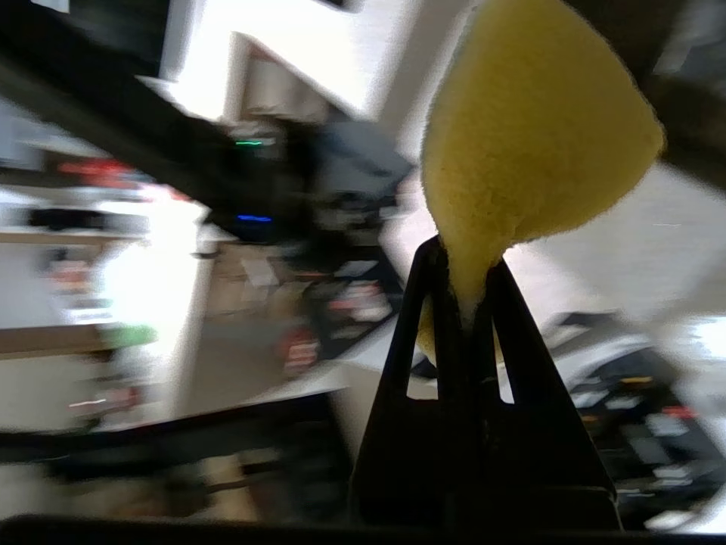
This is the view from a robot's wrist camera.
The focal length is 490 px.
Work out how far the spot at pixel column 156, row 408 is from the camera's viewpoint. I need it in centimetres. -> 151.0
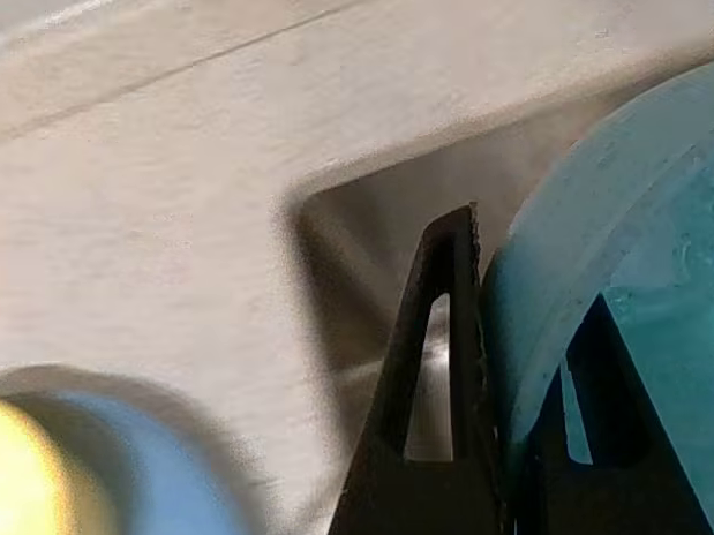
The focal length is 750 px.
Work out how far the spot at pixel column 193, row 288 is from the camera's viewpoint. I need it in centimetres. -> 34.2
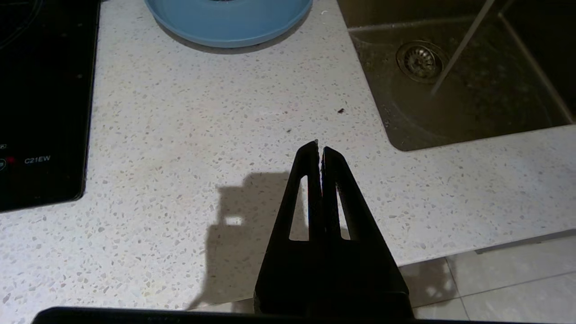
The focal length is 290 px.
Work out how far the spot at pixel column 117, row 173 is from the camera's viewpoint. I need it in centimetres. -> 24.9
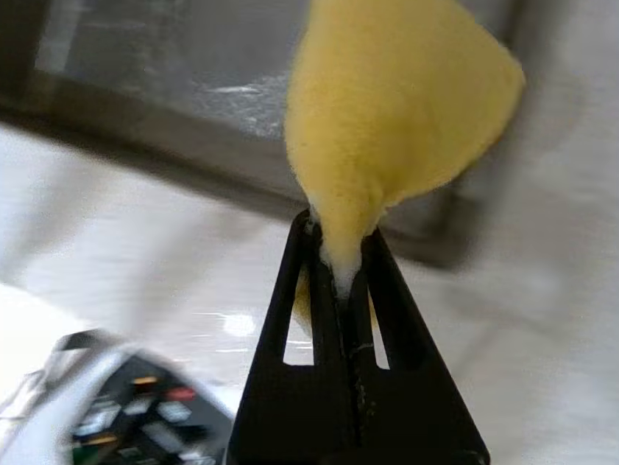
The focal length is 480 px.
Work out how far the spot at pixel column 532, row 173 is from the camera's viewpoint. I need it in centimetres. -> 25.0
